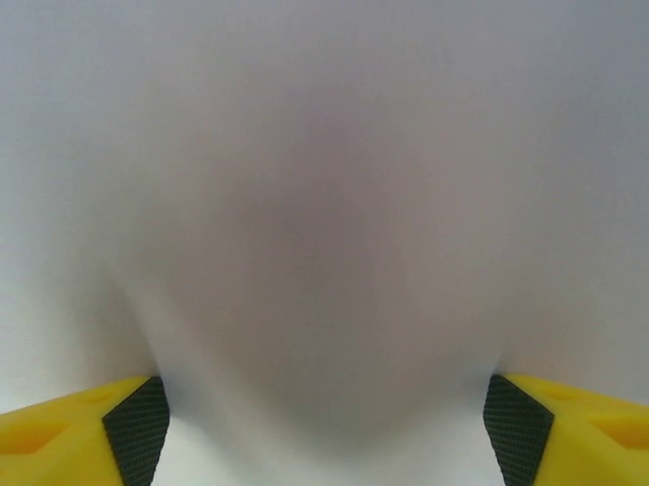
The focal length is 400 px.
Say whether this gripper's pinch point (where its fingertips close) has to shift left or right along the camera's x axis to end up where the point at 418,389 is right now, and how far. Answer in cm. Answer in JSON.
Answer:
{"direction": "right", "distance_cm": 2.0}

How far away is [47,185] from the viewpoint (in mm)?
68

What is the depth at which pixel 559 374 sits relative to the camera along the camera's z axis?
0.280 feet

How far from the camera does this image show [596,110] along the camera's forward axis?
0.203 feet

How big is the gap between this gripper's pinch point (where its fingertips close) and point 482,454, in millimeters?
42

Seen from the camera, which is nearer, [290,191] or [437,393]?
[290,191]

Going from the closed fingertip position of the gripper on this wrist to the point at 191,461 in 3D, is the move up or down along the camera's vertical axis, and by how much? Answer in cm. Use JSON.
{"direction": "down", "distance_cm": 1.9}

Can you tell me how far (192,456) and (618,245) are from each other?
10.4cm

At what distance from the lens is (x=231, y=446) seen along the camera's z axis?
0.316ft

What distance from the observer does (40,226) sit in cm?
7.1

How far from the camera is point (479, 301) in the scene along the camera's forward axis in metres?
0.077

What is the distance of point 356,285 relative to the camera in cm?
7.6

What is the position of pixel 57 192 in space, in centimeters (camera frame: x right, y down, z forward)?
(-4.6, -0.9, 6.9)

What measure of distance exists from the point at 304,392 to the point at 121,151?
61mm

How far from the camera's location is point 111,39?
0.058 m

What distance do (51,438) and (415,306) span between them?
0.236ft

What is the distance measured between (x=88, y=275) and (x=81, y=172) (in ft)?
0.068

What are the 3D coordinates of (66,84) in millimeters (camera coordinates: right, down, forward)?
(-39, -25, 61)

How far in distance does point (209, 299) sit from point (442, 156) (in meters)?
0.050

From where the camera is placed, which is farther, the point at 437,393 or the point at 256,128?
the point at 437,393

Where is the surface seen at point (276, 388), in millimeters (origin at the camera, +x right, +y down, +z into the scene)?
(-10, 32, 88)

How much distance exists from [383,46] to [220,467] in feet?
0.332

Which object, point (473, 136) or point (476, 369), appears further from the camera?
point (476, 369)

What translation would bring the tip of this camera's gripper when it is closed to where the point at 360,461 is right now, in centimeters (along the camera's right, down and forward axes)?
(0.9, 1.9, 0.6)

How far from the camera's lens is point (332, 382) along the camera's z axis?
8.7 cm
